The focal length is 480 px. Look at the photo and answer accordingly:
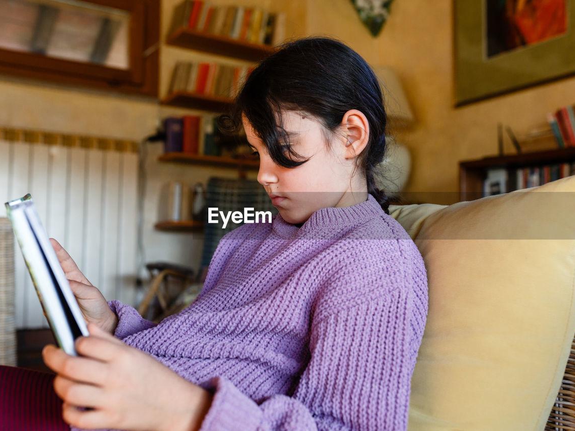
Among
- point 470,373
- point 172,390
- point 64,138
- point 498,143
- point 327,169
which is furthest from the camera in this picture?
point 64,138

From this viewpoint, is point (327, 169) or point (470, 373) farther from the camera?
point (327, 169)

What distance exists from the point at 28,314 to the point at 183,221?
990 mm

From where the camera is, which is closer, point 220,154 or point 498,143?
point 498,143

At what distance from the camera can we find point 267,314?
2.12 feet

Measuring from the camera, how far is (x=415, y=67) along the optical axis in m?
2.77

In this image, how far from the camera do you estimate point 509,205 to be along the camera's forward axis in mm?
670

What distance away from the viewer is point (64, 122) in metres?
2.79

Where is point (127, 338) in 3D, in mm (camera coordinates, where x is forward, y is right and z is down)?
(721, -238, 184)

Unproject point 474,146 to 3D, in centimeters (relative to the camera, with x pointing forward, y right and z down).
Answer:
(241, 93, -35)

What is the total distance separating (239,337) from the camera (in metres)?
0.67

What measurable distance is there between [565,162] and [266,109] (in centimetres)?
162

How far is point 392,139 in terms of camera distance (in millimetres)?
948

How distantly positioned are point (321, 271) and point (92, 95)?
264cm

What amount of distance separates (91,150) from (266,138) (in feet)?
7.83

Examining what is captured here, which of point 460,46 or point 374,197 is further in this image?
point 460,46

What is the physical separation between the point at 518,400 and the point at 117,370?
48 centimetres

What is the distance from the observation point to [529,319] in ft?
1.98

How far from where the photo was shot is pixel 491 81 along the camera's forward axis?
7.61 feet

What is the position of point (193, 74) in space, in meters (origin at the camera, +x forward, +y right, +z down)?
(2.97, -0.58, -0.87)

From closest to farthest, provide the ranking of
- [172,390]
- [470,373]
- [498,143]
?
[172,390], [470,373], [498,143]

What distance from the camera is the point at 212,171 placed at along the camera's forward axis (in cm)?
323

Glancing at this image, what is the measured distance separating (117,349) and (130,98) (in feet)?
9.15
